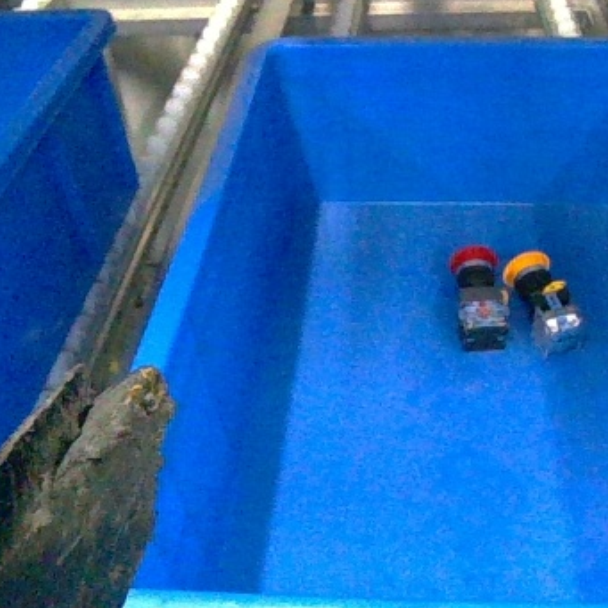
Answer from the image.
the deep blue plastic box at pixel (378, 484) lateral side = Left
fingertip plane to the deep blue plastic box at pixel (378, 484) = 0.247 m
